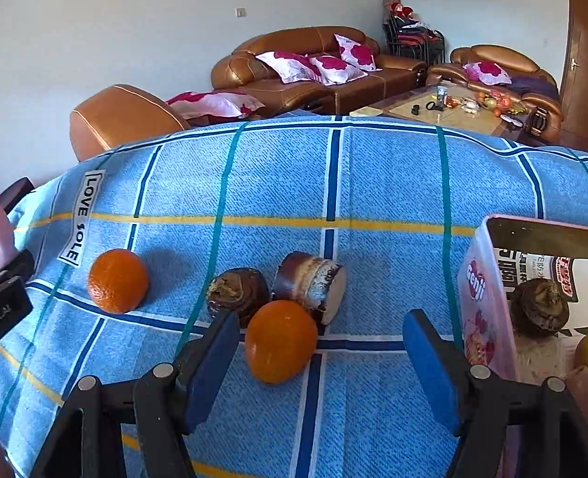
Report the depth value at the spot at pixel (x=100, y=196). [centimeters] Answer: Approximately 22.3cm
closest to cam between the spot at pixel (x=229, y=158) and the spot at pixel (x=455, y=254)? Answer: The spot at pixel (x=455, y=254)
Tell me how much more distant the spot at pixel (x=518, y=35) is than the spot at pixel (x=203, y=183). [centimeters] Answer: Approximately 177.3cm
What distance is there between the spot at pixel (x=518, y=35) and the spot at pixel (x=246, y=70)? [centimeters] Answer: Approximately 333.6cm
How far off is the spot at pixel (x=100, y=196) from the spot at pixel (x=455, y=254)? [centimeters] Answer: Approximately 30.0cm
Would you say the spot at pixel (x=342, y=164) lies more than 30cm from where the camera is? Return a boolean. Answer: False
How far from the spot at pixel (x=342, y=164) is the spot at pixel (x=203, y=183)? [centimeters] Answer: Approximately 10.3cm
